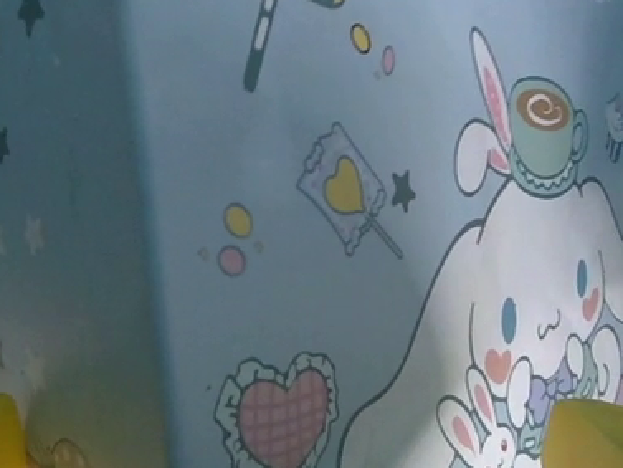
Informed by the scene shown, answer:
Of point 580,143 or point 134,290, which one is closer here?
point 134,290

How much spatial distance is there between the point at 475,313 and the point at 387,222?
0.028 m

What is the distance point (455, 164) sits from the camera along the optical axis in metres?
0.101

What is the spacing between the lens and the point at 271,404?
0.242 feet

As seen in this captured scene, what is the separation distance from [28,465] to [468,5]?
0.097 meters

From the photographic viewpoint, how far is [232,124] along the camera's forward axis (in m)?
0.069

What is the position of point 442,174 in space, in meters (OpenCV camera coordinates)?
(0.020, -0.009, 0.098)

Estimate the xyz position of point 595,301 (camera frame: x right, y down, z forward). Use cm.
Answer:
(6.2, 1.5, 14.5)

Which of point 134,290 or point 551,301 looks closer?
point 134,290

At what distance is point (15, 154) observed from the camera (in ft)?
0.267

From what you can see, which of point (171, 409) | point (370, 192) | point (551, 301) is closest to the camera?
point (171, 409)

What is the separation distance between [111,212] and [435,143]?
51 millimetres

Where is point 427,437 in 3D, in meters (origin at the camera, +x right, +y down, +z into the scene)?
(0.017, 0.029, 0.097)

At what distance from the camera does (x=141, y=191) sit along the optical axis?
0.062 metres

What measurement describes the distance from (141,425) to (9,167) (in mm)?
40

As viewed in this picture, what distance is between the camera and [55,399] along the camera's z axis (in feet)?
0.271

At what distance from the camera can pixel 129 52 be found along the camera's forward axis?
0.199 feet

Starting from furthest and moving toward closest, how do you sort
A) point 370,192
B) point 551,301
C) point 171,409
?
point 551,301, point 370,192, point 171,409

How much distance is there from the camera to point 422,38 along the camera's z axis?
9.4 cm

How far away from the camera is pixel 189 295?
2.58 inches

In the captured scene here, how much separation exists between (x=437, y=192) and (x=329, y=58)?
29 millimetres

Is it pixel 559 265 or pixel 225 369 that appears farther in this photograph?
pixel 559 265
